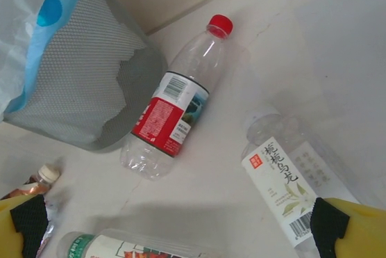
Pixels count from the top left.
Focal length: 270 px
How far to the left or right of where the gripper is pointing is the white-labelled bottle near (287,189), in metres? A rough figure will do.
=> Right by 0.09 m.
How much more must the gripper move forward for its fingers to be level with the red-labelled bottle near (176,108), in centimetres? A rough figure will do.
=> 22 cm.
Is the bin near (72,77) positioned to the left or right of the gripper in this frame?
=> Left.
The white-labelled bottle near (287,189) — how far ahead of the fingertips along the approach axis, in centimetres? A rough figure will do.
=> 9 cm.
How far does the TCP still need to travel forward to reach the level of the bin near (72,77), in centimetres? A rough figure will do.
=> 22 cm.
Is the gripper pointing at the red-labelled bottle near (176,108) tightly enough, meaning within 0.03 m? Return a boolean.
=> False
